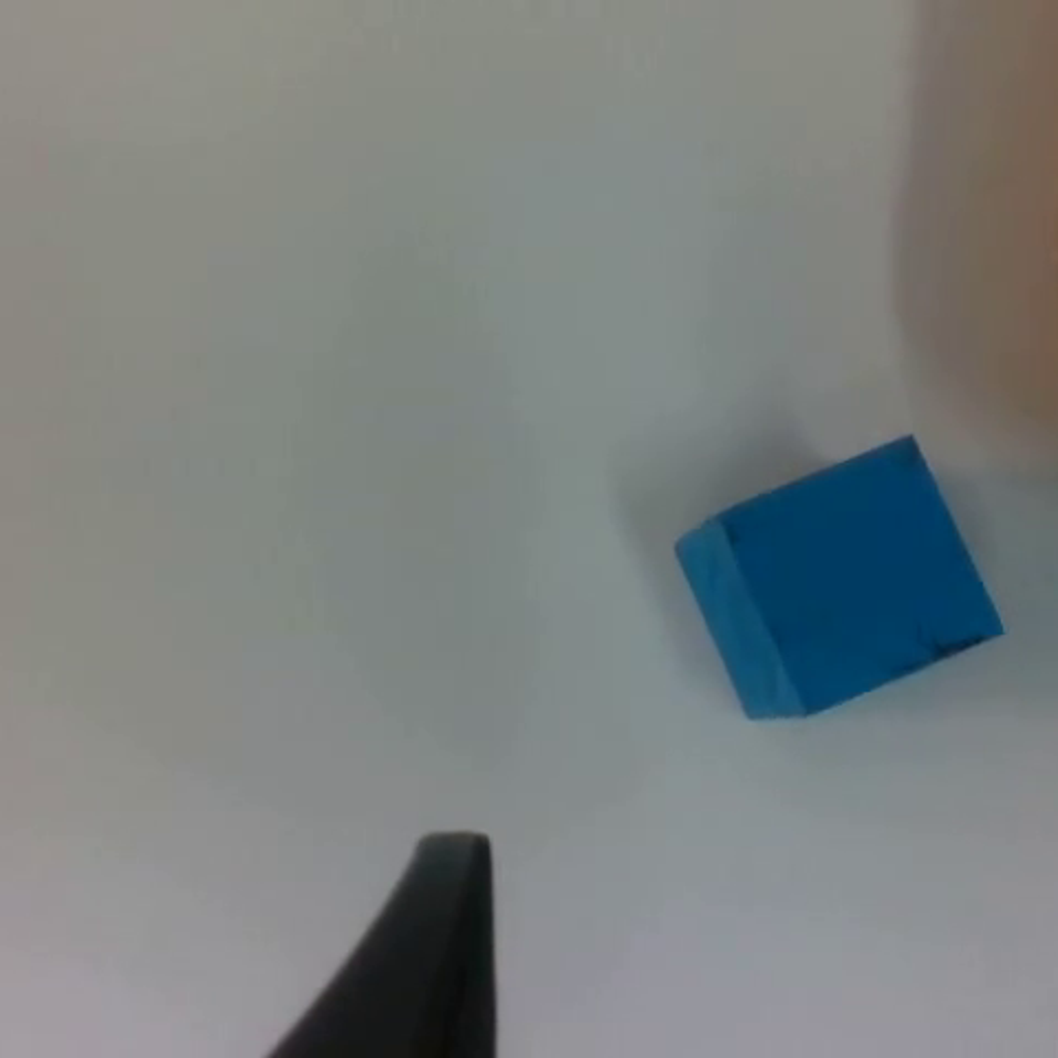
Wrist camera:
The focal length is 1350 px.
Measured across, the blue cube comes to 2.5 in.
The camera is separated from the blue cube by 11.6 in.
